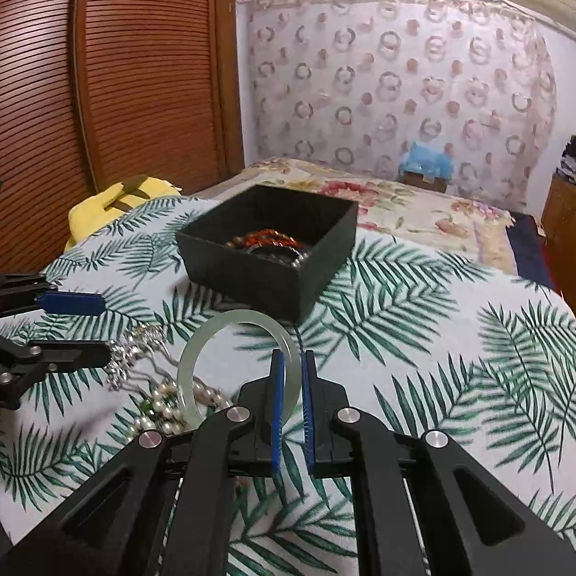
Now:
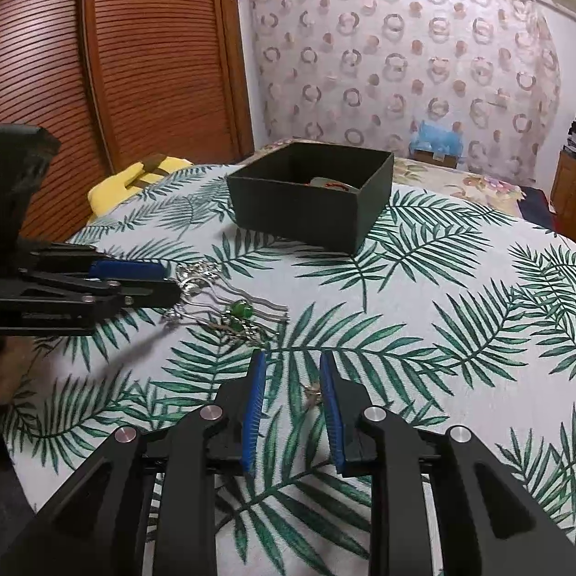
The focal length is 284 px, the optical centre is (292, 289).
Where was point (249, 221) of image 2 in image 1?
[198, 278]
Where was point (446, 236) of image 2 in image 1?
[407, 299]
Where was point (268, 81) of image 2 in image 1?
[261, 97]
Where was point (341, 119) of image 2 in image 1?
[332, 138]
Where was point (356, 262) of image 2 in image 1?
[299, 334]
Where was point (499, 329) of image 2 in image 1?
[445, 418]
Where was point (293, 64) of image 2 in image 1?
[286, 79]
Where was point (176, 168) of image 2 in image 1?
[152, 194]
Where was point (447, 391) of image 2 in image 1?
hidden
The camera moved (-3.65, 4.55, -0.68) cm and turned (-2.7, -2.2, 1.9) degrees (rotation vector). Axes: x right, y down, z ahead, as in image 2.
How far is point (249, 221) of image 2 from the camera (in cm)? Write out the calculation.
Match in image 1: (198, 278)
Lens distortion: small
Corrected for the turn = (198, 278) rotated by (2.7, 2.2, -1.9) degrees = (209, 268)
Disparity in y = 268 - 221 = 47 px
Pixels from centre = 268 - 289 = -21 px
Depth = (focal length · move down - pixels from centre · move ahead) / disparity = (284 · 4.55 - (-21) · (-0.68)) / 47 = (1292.2 - 14.28) / 47 = 1277.92 / 47 = 27.2 cm
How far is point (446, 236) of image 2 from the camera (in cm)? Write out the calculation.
Match in image 1: (407, 299)
Lens distortion: too large to triangulate
Estimated depth ≈ 24.1 cm
